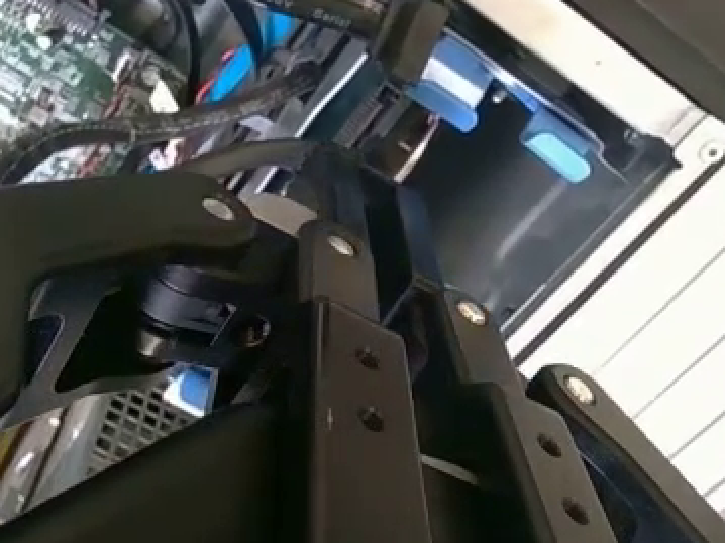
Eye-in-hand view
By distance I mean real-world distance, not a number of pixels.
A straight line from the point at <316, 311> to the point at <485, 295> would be 12.6cm long.
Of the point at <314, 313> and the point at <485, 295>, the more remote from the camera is the point at <485, 295>.
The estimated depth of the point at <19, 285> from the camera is 8.0cm.
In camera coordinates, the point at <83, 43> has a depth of 30.0cm.
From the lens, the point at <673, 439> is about 43.6cm away.
